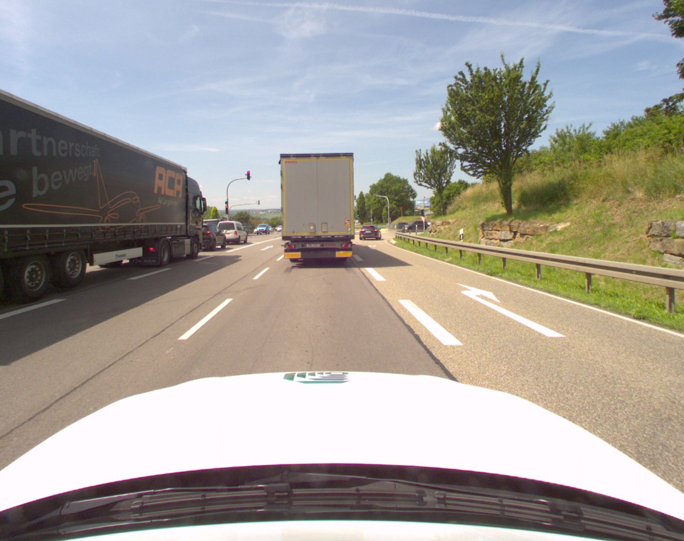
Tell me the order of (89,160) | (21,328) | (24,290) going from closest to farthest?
(21,328), (24,290), (89,160)

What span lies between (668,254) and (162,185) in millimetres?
14879

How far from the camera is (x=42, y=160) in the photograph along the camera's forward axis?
7.67m

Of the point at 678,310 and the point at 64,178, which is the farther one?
the point at 64,178

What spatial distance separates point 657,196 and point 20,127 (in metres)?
17.3

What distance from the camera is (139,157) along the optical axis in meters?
11.9

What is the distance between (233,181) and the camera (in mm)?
38289

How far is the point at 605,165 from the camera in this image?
638 inches

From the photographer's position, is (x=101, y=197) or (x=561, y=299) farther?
(x=101, y=197)

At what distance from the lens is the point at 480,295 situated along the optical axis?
29.0 ft

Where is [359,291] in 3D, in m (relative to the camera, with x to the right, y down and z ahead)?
(0.36, 0.44, 9.35)

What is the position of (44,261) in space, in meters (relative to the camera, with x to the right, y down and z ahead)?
(-6.25, -0.17, 7.97)

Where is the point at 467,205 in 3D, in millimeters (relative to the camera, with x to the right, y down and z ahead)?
(8811, -4595, 28970)

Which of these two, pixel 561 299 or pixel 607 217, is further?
pixel 607 217

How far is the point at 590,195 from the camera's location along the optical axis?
16.5 metres

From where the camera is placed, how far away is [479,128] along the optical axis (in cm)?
1667

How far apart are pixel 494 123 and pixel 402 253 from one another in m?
7.55

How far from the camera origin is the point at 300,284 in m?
10.3

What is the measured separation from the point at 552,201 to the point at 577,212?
9.10 ft

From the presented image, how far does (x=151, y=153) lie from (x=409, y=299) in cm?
1008

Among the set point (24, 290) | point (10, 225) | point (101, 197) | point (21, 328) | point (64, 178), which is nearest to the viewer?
point (21, 328)

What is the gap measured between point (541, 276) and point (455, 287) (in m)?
3.14

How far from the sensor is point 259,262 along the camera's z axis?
53.7 ft
